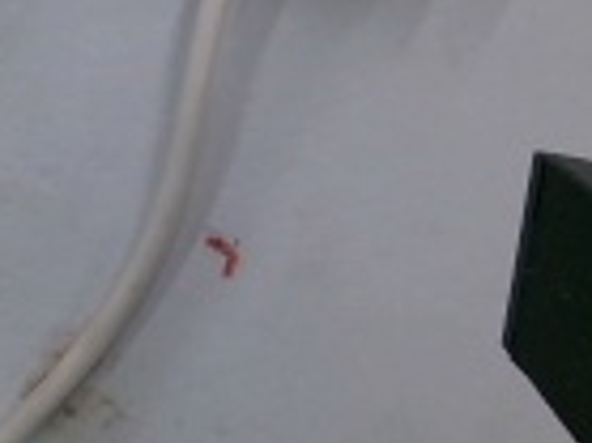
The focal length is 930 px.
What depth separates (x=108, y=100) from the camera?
230 mm

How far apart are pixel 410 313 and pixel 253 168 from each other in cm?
5.3

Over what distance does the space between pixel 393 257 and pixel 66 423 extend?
3.66 inches

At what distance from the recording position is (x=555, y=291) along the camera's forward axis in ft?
0.38

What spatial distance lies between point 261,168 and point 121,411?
7.1 centimetres

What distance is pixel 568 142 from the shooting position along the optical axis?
0.24 m

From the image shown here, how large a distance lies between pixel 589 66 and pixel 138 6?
11.2 cm

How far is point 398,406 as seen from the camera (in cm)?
24.2

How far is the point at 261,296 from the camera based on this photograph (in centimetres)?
23.7

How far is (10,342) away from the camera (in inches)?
9.01

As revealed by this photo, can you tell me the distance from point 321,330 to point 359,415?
0.02 meters

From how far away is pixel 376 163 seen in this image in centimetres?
23.9

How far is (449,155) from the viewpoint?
0.792 feet

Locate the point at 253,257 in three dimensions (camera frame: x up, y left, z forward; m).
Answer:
(-0.009, 0.012, 0.236)

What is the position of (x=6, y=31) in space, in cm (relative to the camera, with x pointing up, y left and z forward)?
(4.8, 7.4, 22.6)

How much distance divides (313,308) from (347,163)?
3.7 cm

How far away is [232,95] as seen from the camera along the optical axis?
23.4cm

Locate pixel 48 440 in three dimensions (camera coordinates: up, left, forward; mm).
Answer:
(-56, 63, 231)
